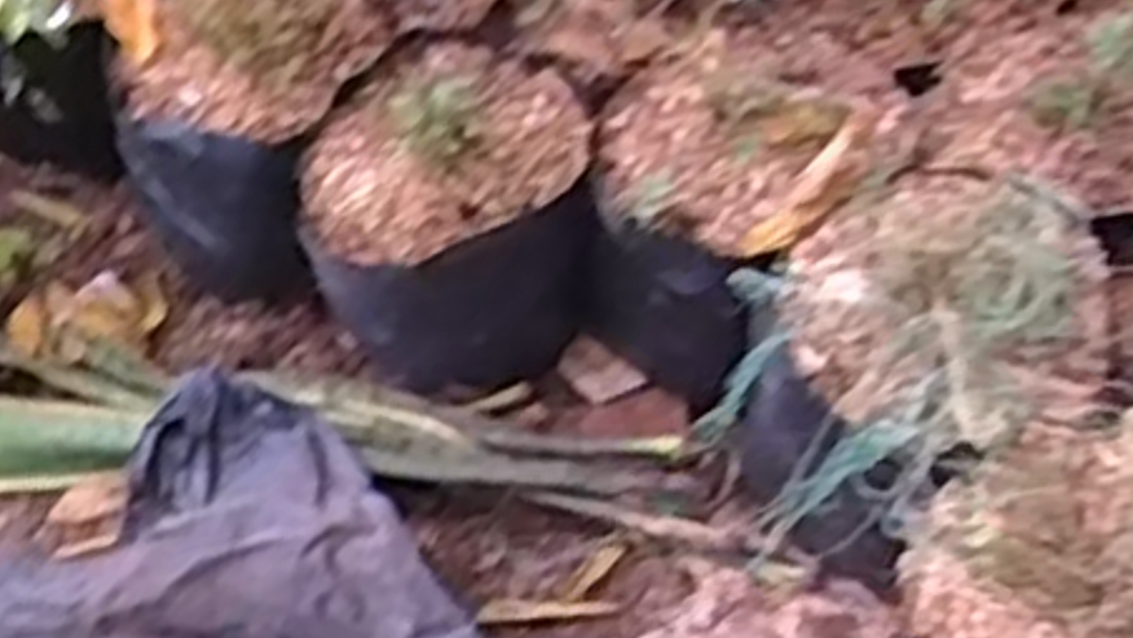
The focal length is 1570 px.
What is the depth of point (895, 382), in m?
0.707
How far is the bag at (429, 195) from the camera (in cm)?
89.8
